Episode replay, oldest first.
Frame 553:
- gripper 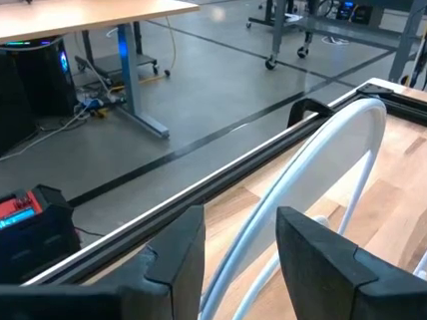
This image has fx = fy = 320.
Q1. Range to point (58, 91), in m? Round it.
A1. ~2.2 m.

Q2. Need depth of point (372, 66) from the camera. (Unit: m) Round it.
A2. ~3.3 m.

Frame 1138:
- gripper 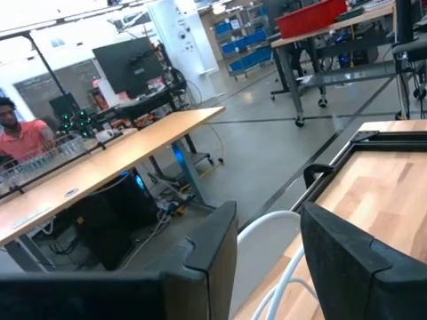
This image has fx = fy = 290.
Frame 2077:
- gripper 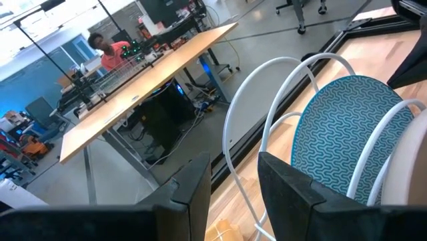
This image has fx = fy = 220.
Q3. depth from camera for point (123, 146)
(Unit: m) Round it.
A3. ~2.0 m.

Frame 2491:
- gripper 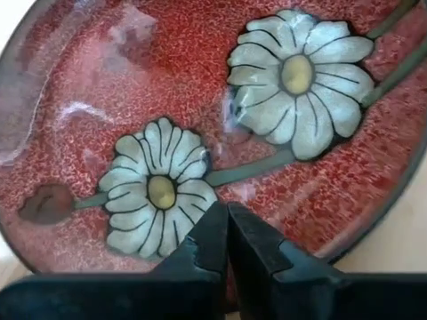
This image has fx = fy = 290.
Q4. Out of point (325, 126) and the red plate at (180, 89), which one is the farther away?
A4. The red plate at (180, 89).

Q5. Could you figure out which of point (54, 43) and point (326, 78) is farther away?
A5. Point (54, 43).

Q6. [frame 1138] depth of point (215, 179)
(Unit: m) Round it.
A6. ~3.0 m.

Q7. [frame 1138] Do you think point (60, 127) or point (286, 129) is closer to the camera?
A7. Point (60, 127).

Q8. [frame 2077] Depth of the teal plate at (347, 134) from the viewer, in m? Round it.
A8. ~0.2 m.

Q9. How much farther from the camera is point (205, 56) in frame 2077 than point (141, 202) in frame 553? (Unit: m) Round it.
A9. 0.5 m.

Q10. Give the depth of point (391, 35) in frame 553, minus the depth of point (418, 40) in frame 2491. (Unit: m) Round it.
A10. 2.8 m.

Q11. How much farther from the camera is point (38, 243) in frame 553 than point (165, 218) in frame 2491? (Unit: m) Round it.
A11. 0.9 m.

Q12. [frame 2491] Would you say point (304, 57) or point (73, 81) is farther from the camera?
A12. Point (73, 81).

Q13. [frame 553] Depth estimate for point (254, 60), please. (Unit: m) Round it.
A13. ~3.4 m.

